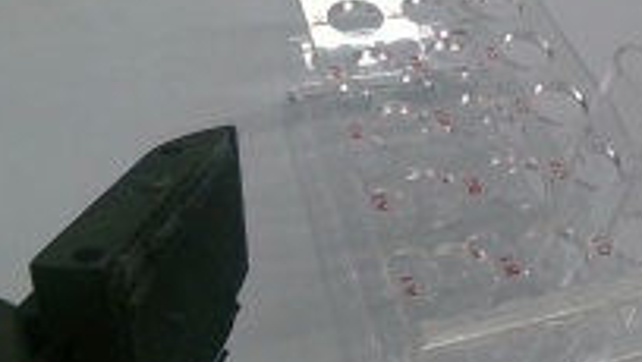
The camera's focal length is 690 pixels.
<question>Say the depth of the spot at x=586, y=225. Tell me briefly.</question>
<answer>160 millimeters.</answer>
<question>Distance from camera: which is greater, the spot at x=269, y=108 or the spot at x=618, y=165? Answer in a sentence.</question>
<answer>My answer is the spot at x=269, y=108.</answer>
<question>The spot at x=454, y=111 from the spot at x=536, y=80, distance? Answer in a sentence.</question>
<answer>That's roughly 30 millimeters.</answer>
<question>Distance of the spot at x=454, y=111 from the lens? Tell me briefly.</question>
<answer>Somewhere near 187 millimeters.</answer>
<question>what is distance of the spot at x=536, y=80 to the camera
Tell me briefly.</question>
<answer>Around 195 millimeters.</answer>
